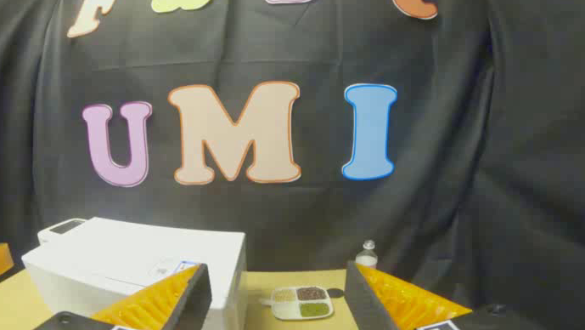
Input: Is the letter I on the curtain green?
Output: No, it's blue.
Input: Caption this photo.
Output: Gripper facing a tabletop and lettered black curtain
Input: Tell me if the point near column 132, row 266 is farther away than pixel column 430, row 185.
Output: No.
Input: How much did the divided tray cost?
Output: Can't tell from the photo.
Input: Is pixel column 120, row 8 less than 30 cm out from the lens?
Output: No.
